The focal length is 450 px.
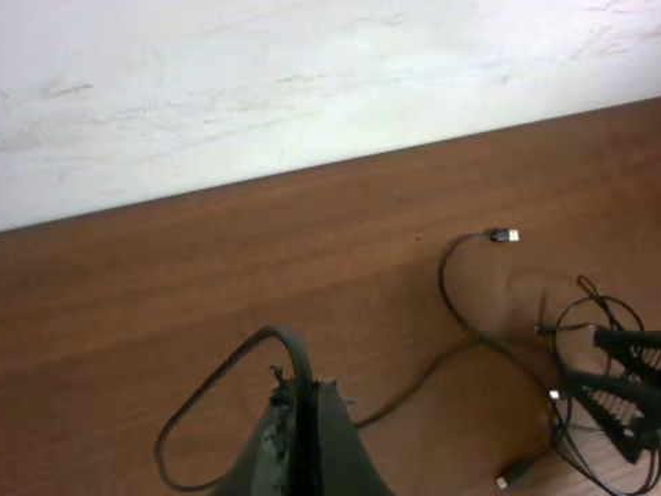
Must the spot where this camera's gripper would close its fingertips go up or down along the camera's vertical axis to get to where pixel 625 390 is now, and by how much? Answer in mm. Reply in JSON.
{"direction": "down", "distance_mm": 76}

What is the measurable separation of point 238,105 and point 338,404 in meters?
0.382

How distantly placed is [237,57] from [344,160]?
0.222 m

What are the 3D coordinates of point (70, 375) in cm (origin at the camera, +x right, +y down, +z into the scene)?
(-24.3, 11.9, 40.7)

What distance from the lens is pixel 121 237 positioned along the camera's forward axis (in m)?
0.472

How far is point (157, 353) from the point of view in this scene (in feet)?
1.402

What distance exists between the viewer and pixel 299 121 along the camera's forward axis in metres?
0.467

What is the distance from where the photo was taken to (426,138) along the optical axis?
1.905 feet

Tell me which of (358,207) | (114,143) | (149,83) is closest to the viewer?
(149,83)

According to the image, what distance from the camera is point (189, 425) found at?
0.405m

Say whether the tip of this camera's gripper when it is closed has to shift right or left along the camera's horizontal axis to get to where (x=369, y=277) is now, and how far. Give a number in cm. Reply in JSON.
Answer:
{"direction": "right", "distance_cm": 4.7}

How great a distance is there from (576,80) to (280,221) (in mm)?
420

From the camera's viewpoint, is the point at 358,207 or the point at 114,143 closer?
the point at 114,143

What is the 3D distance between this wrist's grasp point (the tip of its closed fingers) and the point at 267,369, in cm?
35.8

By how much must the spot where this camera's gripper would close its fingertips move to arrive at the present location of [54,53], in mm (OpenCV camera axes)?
(-191, -172, 212)

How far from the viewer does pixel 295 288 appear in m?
0.478

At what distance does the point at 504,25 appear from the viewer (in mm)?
441

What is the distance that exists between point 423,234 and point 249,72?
268 millimetres

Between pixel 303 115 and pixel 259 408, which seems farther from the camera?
pixel 303 115

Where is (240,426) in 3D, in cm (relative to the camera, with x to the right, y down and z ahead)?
(-8.4, 16.6, 41.1)

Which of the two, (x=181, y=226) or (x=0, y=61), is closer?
(x=0, y=61)

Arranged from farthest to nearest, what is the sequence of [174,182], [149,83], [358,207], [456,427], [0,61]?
[358,207] → [174,182] → [456,427] → [149,83] → [0,61]

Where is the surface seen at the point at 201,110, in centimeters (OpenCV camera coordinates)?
(-11.9, -12.6, 40.6)

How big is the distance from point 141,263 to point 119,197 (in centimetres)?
7.8

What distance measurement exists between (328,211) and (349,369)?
0.183 m

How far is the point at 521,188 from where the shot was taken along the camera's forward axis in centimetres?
58.5

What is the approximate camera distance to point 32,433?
0.381 m
